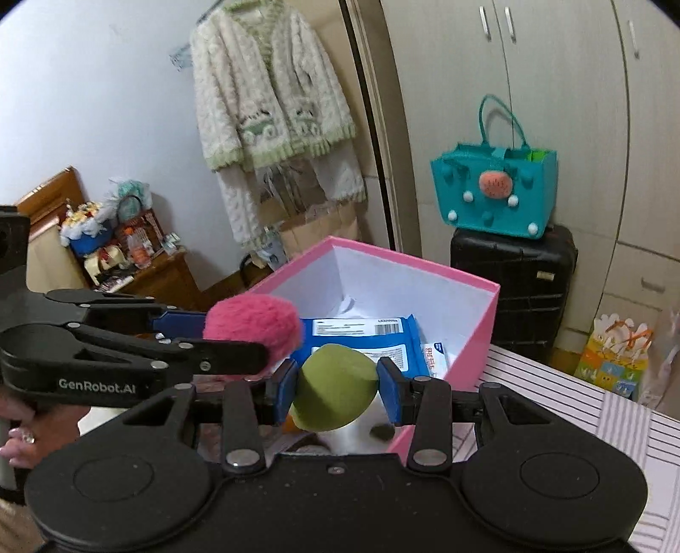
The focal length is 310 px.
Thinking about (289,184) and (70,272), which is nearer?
(70,272)

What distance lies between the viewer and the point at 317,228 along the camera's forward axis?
1213 millimetres

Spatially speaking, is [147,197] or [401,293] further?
[147,197]

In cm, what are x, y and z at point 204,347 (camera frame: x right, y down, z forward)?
(-5.8, 2.4, 13.2)

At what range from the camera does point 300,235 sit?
3.957 ft

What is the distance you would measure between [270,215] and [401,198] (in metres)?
0.647

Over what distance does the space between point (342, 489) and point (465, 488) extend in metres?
0.022

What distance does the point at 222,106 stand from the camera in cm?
82.1

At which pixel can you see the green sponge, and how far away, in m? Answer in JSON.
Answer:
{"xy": [336, 394], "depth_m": 0.129}

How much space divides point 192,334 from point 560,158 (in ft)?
3.026

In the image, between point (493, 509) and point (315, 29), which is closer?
point (493, 509)

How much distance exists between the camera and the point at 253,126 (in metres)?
0.900

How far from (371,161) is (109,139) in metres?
1.191

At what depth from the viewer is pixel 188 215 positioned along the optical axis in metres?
1.452

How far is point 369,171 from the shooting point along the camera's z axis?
4.092 ft

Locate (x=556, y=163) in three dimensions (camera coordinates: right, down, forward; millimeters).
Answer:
(594, -349, 640)

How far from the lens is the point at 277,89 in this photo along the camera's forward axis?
0.906 meters

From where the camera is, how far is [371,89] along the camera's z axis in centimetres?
99.5
